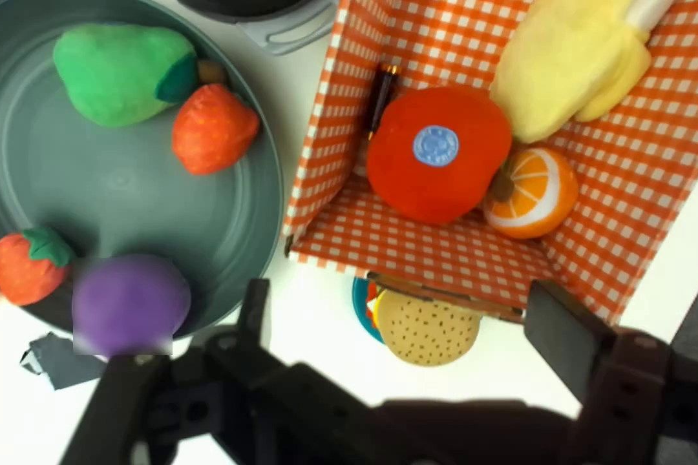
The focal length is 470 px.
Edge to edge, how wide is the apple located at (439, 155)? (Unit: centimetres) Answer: 6.9 centimetres
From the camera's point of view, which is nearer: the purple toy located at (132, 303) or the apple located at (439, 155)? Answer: the apple
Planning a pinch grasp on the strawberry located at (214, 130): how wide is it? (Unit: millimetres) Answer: 46 millimetres
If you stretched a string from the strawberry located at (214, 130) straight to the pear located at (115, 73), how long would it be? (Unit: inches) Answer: 2.5 inches
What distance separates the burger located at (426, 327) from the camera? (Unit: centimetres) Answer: 29.6 centimetres
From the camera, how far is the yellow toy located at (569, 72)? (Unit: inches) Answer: 9.8 inches
